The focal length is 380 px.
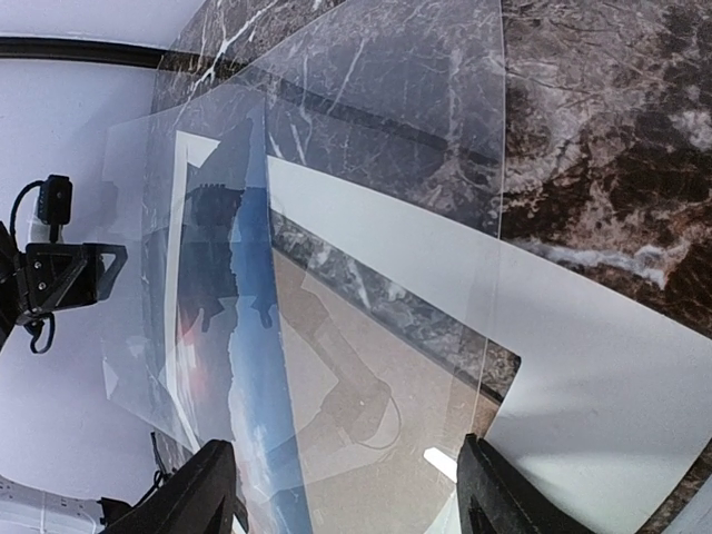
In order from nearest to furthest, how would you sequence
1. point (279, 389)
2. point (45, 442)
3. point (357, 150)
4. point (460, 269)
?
point (460, 269) → point (357, 150) → point (279, 389) → point (45, 442)

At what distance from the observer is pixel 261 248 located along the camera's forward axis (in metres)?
0.192

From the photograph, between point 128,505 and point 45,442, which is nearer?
point 128,505

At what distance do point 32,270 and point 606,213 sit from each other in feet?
1.387

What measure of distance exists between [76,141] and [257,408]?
1.853 feet

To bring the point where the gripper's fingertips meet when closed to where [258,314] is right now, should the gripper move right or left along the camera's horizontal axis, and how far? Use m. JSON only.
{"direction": "left", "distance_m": 0.047}

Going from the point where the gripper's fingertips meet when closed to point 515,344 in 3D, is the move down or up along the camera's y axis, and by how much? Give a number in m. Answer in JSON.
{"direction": "up", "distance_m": 0.033}

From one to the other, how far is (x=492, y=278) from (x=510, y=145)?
35 mm

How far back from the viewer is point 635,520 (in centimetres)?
5.8

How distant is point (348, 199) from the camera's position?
138 mm

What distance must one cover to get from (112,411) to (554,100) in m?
0.789

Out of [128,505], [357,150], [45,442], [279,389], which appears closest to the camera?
[357,150]

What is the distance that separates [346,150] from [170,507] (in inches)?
4.94

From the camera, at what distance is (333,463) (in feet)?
0.495

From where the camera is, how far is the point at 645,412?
0.061m

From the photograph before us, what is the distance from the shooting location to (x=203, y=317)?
0.276 meters

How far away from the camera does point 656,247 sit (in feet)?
0.198

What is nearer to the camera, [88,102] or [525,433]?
[525,433]

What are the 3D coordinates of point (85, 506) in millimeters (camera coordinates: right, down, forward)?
(-404, 370, 413)

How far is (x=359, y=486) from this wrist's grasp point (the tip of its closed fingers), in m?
0.057

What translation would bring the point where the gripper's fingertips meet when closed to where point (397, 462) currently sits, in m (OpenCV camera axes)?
(0.018, 0.016, 0.027)

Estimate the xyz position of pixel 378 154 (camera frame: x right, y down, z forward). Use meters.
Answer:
(0.011, -0.038, 0.125)

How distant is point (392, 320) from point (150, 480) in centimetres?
83.2

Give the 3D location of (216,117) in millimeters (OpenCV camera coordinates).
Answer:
(-95, -110, 253)

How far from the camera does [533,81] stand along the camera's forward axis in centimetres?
8.0

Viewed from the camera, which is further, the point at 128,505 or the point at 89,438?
the point at 89,438

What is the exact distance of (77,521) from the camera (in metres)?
0.378
